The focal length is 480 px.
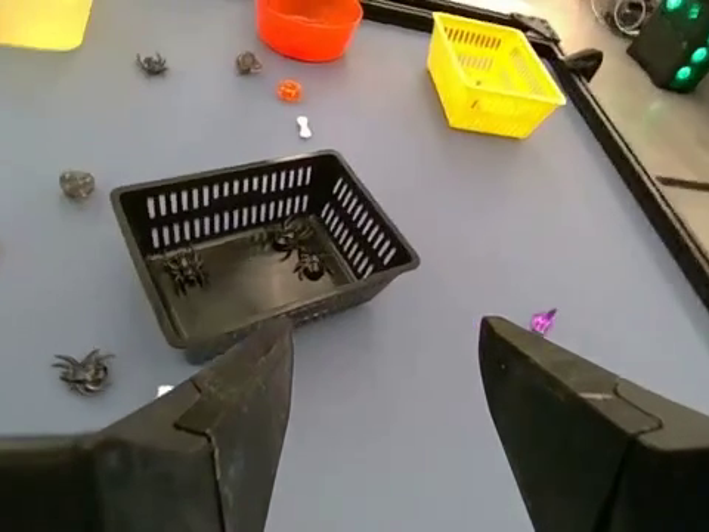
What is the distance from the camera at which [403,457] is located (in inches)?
10.86

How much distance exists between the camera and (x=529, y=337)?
94 millimetres

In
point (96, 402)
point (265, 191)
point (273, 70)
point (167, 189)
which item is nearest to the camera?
point (96, 402)

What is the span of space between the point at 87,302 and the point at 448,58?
1.336 feet

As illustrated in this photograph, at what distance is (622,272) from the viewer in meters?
0.43

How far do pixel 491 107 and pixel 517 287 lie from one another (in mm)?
200

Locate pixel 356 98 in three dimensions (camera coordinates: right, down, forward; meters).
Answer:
(0.002, -0.173, 0.497)

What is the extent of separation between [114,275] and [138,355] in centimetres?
5.9

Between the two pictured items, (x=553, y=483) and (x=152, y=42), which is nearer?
(x=553, y=483)

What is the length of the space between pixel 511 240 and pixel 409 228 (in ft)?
0.31

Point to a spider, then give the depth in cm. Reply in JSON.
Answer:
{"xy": [84, 368], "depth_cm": 25.5}

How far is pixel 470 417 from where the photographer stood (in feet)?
0.99

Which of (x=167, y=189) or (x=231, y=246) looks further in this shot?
(x=231, y=246)

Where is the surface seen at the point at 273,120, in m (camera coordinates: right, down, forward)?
(-0.074, -0.133, 0.438)

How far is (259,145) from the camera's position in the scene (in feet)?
1.35

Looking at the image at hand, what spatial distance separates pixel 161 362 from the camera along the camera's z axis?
0.27m

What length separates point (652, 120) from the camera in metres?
2.69

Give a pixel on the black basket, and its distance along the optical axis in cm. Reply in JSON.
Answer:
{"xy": [263, 243], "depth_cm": 34.3}

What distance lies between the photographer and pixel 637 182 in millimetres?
513

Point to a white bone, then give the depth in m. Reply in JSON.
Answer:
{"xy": [303, 129], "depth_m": 0.435}
